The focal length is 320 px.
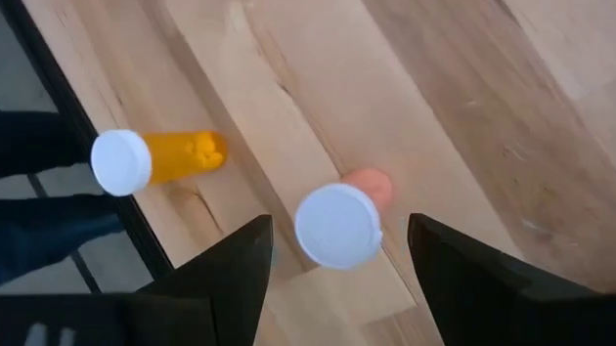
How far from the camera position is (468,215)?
0.464ft

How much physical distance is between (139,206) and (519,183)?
219mm

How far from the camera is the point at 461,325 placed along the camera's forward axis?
0.074 metres

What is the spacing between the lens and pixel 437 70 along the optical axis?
136 mm

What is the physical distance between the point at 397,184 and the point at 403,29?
0.070m

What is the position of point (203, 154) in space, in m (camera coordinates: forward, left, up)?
(0.165, 0.054, 0.009)

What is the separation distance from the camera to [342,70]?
15.0 cm

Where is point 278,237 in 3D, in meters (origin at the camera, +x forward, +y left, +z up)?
(0.178, 0.017, -0.036)

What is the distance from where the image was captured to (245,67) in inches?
6.61

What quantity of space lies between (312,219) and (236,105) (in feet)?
0.327

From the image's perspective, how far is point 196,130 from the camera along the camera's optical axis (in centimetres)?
18.6

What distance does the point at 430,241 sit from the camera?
87 mm

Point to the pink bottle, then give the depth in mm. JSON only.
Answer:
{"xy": [339, 223], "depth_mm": 96}

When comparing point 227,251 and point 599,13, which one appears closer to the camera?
point 227,251

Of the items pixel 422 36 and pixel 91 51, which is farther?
pixel 91 51

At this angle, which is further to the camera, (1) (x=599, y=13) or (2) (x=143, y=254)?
(2) (x=143, y=254)

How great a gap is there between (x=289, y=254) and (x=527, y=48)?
0.481 ft

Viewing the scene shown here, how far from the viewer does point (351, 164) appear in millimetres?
157
